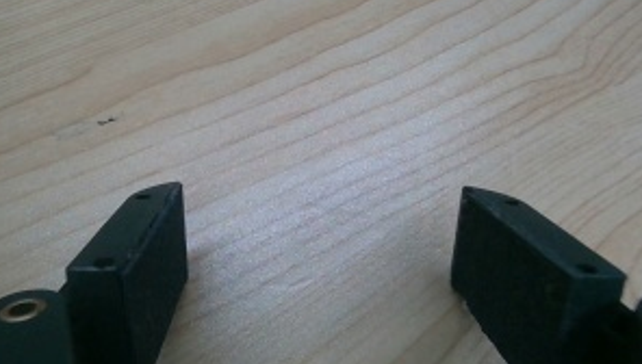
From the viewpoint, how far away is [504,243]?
8.0 cm

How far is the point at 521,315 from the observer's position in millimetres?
76

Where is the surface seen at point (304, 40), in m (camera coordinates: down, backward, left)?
(-0.044, -0.146, 0.005)

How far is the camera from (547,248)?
2.83 inches

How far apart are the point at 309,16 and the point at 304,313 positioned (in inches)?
3.75

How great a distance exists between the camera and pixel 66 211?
0.355 feet

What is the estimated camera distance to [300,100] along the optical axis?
0.436 feet

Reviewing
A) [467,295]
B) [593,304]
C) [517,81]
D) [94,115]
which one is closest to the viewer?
[593,304]

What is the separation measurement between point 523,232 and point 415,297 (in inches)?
1.44

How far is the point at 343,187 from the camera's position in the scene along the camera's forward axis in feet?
0.391

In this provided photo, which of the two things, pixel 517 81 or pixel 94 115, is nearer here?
pixel 94 115

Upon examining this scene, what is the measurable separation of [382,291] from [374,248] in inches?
0.41

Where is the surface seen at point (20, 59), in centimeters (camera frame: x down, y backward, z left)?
(-3.6, -13.1, 8.9)

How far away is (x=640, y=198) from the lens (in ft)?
0.415

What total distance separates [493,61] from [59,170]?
12.7 cm

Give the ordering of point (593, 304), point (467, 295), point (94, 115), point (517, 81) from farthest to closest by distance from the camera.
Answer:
point (517, 81), point (94, 115), point (467, 295), point (593, 304)

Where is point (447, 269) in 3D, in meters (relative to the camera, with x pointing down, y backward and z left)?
(0.020, -0.110, -0.029)

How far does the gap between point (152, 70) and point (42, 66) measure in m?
0.033

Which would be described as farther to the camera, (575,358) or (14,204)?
(14,204)

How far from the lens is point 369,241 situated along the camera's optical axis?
0.368 ft

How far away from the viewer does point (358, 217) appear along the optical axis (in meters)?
0.115

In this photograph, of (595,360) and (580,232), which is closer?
(595,360)

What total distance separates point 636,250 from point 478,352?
0.049 m
